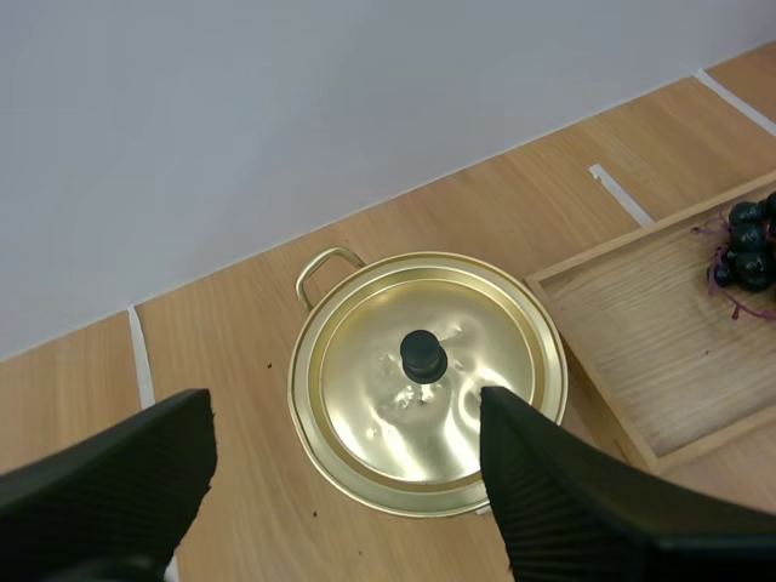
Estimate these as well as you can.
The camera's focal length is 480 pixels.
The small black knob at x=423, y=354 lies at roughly 26.4 cm from the camera.
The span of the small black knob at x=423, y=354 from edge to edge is 2.6 cm.
